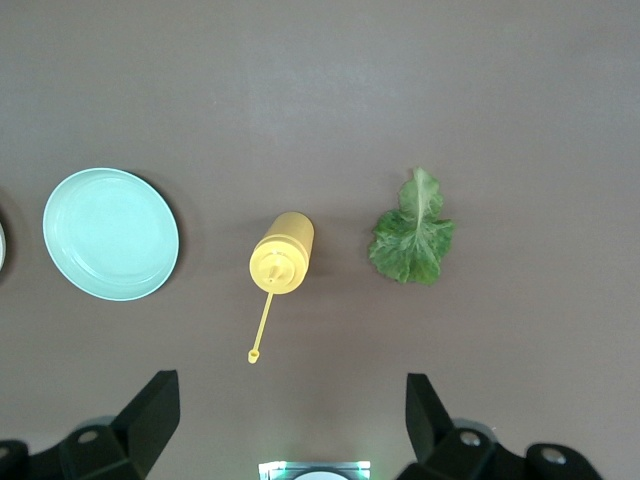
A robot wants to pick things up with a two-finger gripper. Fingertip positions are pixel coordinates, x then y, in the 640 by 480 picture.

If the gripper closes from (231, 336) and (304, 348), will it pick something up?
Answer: No

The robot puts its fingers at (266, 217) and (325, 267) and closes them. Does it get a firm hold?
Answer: No

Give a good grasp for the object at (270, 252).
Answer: [[243, 256], [309, 284]]

